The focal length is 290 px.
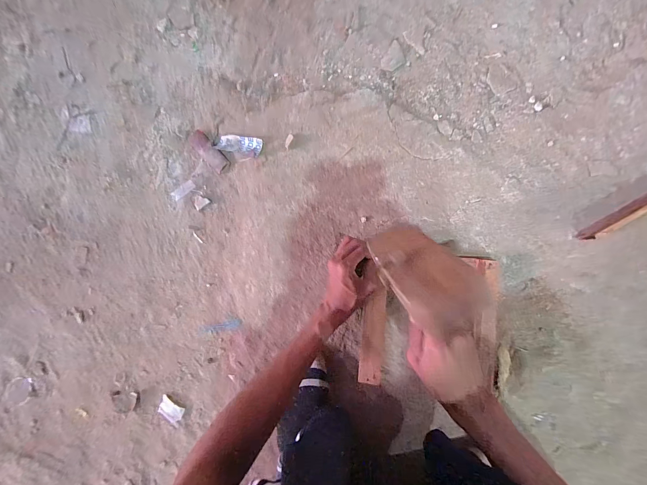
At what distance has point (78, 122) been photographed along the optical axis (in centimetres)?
59.2

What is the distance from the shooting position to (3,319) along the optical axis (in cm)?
58.9

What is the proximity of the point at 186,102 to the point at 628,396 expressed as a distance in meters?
0.961

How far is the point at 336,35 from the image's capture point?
56.4 cm

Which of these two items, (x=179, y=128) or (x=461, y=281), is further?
(x=179, y=128)

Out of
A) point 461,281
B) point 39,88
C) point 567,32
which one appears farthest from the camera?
point 39,88

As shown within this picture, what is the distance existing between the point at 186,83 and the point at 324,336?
56.8 cm

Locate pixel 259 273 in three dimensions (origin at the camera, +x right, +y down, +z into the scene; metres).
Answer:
(-0.118, 0.058, 0.533)

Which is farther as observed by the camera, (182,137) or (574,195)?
(182,137)

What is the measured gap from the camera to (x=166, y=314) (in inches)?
22.12

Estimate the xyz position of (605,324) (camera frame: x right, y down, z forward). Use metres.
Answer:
(0.473, 0.138, 0.483)

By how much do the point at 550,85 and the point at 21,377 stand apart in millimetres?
1151

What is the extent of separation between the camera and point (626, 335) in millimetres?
482

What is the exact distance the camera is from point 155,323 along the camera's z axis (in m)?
0.561

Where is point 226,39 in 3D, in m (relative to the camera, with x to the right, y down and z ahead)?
(-0.197, -0.413, 0.586)

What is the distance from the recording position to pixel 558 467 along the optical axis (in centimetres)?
48.4

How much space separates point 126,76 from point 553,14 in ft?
2.740

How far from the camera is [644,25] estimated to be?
1.688 ft

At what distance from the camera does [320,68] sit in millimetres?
565

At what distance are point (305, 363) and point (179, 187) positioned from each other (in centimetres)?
41.7

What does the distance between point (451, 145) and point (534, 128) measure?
151mm

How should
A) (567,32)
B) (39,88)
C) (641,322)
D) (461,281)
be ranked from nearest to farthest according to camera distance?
(461,281), (641,322), (567,32), (39,88)

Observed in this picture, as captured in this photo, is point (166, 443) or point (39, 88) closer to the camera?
point (166, 443)
